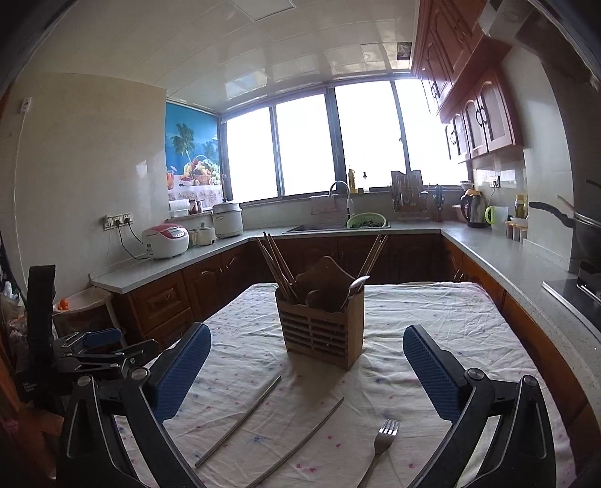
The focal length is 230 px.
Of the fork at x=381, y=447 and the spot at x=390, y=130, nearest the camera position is the fork at x=381, y=447.
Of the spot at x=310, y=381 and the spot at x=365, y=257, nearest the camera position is the spot at x=310, y=381.
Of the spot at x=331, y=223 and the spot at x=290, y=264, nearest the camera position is the spot at x=290, y=264.
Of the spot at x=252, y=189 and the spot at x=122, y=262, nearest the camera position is the spot at x=122, y=262.
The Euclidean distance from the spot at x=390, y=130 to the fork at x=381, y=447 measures 235 cm.
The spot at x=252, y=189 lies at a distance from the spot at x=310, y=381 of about 247 cm.
